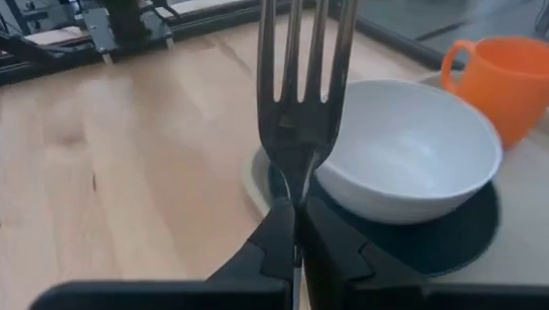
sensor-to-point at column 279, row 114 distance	0.11 metres.
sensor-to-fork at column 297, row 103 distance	0.11 metres.
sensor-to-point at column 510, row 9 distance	2.68 metres.
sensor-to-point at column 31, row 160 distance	0.36 metres.
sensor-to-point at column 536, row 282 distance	0.25 metres.
